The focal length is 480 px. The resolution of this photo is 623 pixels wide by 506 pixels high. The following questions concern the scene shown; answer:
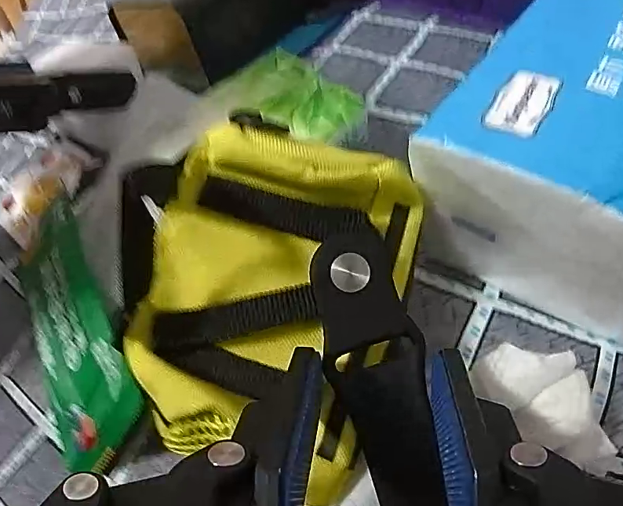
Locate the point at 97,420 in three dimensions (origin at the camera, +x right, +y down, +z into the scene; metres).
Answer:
(-0.072, 0.055, 0.142)

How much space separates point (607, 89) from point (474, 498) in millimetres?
114

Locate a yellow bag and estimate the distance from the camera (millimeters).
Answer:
(273, 271), 139 millimeters

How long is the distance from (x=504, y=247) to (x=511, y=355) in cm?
3.3

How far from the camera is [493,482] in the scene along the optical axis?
0.069 meters

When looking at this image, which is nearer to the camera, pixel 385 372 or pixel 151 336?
pixel 385 372

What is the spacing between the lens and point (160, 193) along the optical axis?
13.2cm

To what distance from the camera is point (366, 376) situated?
0.372 feet

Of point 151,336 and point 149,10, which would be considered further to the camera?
point 149,10

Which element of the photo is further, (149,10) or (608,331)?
(149,10)

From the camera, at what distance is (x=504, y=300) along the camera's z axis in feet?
0.477

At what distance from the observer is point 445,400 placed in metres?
0.096

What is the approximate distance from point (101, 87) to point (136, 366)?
0.127 meters

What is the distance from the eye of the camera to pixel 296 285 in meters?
0.136

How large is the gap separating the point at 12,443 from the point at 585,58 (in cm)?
24.8

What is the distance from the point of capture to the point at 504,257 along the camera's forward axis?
135 mm

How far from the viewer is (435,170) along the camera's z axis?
0.417ft

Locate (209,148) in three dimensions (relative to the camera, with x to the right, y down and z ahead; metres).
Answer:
(-0.031, -0.031, 0.142)
